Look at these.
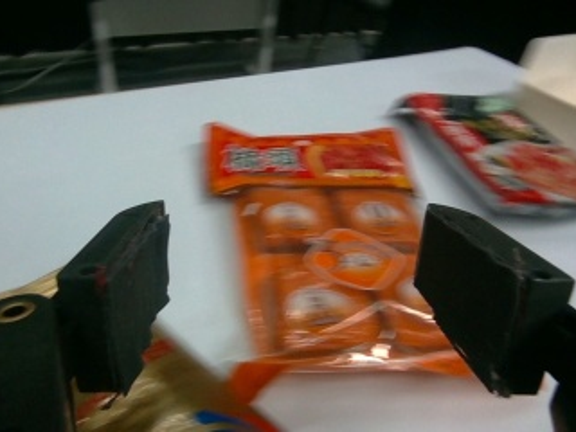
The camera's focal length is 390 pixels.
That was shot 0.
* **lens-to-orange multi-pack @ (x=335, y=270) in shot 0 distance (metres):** 0.243
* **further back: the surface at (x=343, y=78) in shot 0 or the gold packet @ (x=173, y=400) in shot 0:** surface at (x=343, y=78) in shot 0
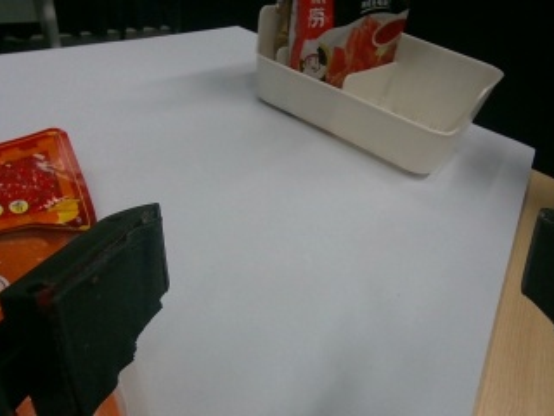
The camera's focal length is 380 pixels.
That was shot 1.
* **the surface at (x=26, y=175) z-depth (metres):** 0.235
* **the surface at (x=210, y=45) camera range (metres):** 0.541
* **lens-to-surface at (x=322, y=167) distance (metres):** 0.336
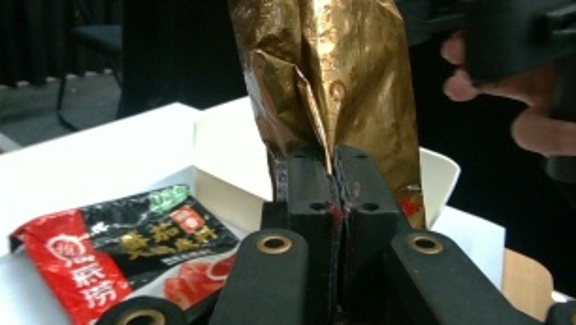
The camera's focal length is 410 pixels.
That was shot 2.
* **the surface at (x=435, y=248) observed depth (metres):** 0.072
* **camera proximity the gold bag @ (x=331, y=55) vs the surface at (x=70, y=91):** gold bag @ (x=331, y=55)
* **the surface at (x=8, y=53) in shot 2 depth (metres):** 1.991
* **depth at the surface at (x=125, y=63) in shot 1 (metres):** 0.438
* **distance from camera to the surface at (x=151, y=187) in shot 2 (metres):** 0.426
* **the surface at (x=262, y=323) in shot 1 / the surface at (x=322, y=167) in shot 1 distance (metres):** 0.175
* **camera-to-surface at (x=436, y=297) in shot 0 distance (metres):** 0.092
